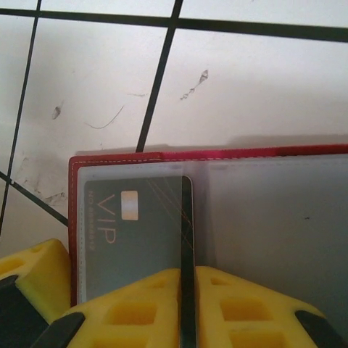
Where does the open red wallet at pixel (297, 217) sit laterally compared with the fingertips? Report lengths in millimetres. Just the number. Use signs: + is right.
32
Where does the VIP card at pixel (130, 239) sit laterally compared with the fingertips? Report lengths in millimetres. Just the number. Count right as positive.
-21
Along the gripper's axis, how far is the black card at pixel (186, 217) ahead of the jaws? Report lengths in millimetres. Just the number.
14
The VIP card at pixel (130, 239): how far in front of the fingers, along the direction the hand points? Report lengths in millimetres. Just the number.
20
